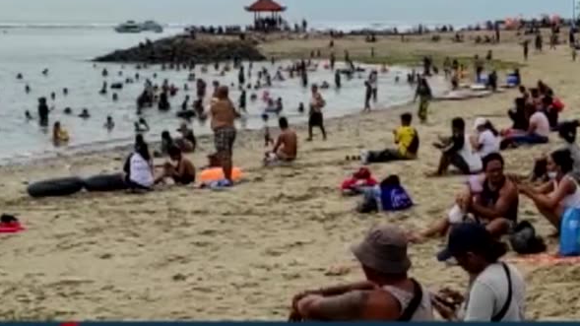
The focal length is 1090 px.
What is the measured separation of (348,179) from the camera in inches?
532

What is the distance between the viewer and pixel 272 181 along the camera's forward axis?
14727 mm

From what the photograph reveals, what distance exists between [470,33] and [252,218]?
66534 mm

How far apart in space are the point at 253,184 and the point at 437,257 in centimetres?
608

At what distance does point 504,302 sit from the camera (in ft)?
16.7

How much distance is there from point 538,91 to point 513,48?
121 feet

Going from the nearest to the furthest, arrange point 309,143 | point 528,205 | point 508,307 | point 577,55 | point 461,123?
point 508,307 → point 528,205 → point 461,123 → point 309,143 → point 577,55

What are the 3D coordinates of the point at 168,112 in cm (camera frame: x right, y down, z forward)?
(-379, -159, 3494)

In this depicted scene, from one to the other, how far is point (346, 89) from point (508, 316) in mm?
38503

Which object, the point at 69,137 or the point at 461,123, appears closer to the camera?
the point at 461,123

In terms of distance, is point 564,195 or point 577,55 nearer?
point 564,195

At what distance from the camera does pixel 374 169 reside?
1511 centimetres

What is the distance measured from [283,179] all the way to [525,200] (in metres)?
4.45

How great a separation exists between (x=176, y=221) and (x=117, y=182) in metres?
3.09

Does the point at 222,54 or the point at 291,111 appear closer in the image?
the point at 291,111

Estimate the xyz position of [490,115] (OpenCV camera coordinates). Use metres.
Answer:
(4.84, -1.14, 26.01)

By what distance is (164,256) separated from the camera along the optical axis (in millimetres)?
9935

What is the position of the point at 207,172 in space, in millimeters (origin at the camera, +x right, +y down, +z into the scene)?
(-1110, 131, 15006)

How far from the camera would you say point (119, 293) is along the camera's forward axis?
864cm

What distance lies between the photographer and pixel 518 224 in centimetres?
903

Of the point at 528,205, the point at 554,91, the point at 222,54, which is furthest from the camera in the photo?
the point at 222,54

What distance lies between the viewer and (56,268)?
32.0ft

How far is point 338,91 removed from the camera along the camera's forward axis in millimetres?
42035
